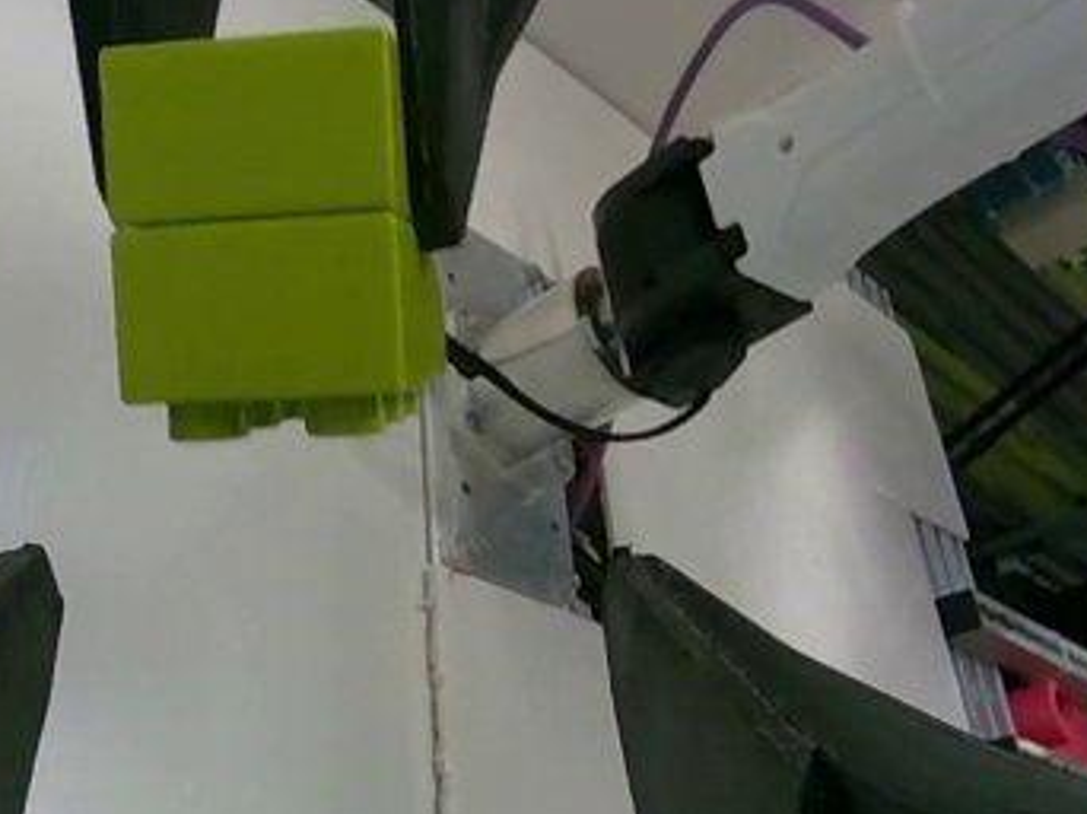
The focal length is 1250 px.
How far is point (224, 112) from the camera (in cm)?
13.5
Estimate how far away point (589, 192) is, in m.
0.772
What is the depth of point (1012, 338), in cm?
414.1
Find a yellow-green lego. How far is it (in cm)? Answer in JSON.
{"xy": [274, 275], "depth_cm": 13.5}
